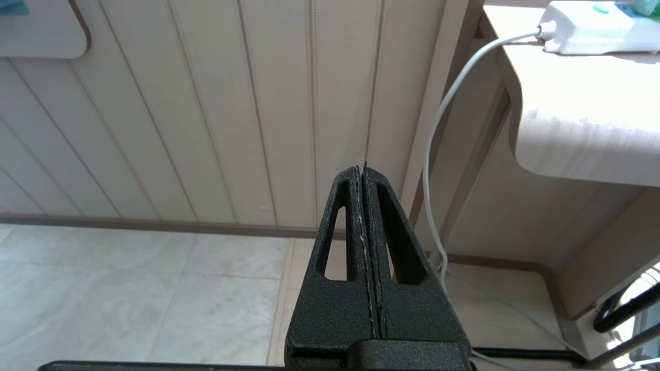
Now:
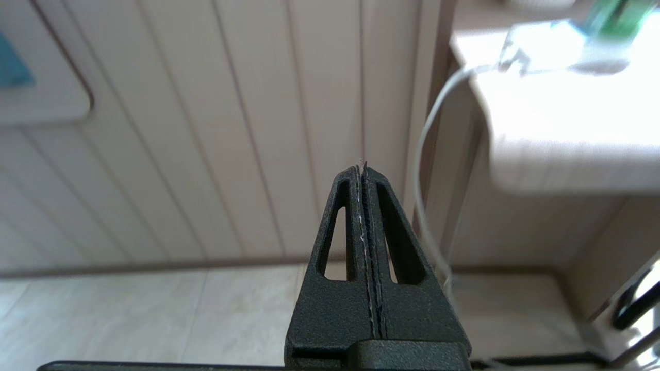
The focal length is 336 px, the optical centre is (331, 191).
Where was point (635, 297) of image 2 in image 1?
[620, 302]
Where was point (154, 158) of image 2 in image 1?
[153, 110]
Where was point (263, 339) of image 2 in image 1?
[248, 306]
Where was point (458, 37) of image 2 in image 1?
[489, 8]
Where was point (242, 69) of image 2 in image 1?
[254, 24]
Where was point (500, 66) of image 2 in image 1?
[536, 39]
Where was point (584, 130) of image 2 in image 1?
[621, 115]
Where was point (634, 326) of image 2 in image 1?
[615, 330]
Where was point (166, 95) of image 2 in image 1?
[171, 43]
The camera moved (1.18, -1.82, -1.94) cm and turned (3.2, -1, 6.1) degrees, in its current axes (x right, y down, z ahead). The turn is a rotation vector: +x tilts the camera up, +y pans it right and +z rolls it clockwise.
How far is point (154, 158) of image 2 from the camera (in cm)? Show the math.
In image 1: (153, 110)
Lens distortion: small
Corrected for the turn = (153, 110) rotated by (-3.2, 1, -6.1) degrees = (156, 149)
Disparity in y = 149 - 158 = -9 px, too small to triangulate
Depth ≈ 76.0 cm
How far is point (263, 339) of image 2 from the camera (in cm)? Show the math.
In image 1: (248, 306)
Lens distortion: small
Corrected for the turn = (248, 306) rotated by (-3.2, 1, -6.1) degrees = (266, 335)
Disparity in y = 335 - 339 = -4 px, too small to triangulate
Depth ≈ 86.7 cm
